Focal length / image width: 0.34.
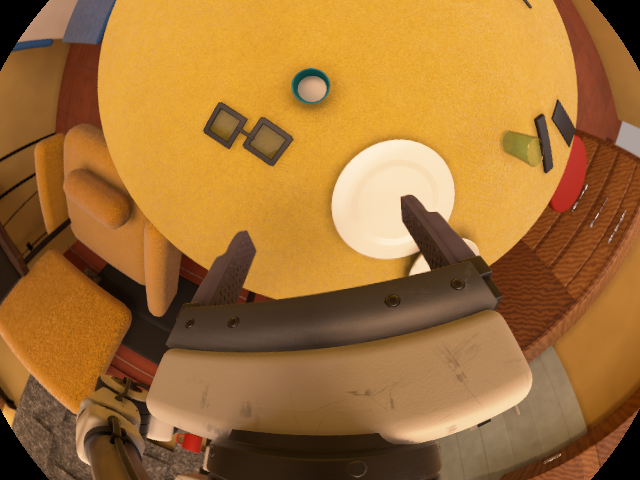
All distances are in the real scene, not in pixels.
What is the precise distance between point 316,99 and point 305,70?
67 millimetres

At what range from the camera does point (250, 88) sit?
31.5 cm

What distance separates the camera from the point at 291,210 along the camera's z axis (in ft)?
1.49

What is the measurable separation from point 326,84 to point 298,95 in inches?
1.99

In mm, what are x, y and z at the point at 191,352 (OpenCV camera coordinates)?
(-42, 37, 56)

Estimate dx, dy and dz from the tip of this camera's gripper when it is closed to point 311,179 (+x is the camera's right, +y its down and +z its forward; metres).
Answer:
(-0.019, -0.108, 0.265)

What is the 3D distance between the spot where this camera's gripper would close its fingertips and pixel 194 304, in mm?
98

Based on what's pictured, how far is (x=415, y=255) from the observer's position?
0.52 meters

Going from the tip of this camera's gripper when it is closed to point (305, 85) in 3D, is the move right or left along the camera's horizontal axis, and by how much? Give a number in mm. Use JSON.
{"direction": "left", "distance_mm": 27}

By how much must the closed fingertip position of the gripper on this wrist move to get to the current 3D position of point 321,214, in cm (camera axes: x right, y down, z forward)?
(0.1, -4.3, 30.8)

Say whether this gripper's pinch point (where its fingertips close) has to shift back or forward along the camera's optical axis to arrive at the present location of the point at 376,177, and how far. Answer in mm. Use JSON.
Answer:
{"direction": "forward", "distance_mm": 255}

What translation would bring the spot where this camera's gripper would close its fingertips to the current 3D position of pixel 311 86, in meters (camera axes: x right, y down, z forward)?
(-0.017, -0.253, 0.158)

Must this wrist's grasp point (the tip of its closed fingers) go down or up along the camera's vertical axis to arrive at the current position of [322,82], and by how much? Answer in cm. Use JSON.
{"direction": "up", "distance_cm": 25.9}

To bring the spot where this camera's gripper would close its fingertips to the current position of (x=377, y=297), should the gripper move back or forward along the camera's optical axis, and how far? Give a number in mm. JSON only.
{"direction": "back", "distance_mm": 92}

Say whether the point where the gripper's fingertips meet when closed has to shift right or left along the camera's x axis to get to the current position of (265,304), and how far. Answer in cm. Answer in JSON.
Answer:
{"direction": "left", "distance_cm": 2.1}

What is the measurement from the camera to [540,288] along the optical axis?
893 mm

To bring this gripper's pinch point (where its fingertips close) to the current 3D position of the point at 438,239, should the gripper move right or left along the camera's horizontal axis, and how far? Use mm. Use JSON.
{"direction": "right", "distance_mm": 53}

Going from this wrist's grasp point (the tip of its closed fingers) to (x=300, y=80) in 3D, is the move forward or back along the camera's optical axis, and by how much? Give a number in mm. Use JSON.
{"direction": "forward", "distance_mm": 148}

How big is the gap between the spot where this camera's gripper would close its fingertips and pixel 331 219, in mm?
316
